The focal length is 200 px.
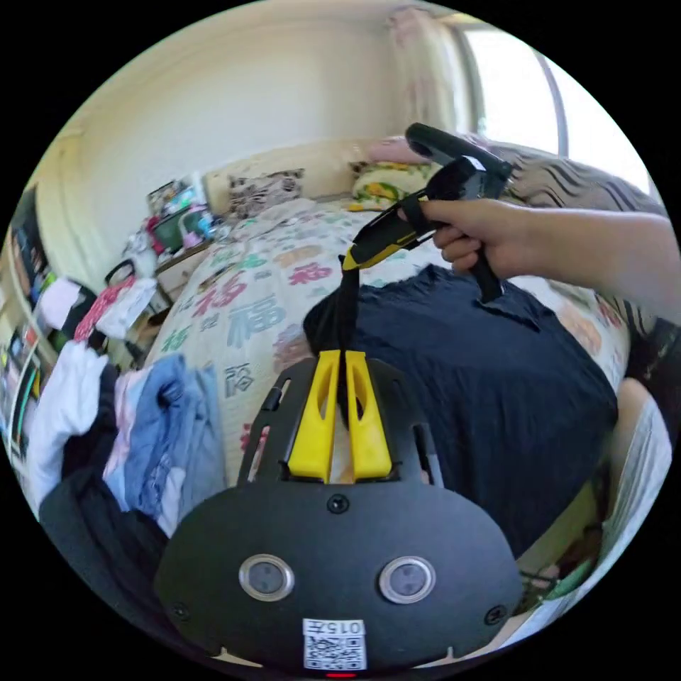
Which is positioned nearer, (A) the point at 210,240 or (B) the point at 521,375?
(B) the point at 521,375

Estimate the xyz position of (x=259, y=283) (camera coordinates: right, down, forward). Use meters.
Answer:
(-0.268, -0.205, 0.582)

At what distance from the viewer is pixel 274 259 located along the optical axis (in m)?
0.721

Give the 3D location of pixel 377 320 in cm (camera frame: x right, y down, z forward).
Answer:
(6.5, -5.2, 37.7)

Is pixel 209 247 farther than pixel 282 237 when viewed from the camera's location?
Yes

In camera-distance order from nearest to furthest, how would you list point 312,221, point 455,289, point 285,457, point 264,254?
1. point 285,457
2. point 455,289
3. point 264,254
4. point 312,221

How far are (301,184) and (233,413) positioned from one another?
1893 millimetres

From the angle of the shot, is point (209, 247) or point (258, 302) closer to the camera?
point (258, 302)

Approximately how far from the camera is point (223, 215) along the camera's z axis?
1.304 m

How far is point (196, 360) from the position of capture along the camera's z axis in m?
0.388

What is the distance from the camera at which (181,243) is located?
1.238m

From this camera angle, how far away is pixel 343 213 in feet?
3.583

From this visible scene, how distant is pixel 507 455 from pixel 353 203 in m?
1.455

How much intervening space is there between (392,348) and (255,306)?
376 millimetres

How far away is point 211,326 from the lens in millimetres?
467

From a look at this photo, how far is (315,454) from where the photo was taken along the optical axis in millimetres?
66

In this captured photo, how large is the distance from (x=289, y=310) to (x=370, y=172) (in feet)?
4.578

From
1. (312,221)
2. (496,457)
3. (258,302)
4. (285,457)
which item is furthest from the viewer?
(312,221)

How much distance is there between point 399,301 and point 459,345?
0.159 metres

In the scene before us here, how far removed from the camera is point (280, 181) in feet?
4.047

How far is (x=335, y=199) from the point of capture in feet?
4.984

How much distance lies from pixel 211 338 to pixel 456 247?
1.721 feet

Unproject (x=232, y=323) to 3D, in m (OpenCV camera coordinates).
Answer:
(-0.284, -0.063, 0.458)
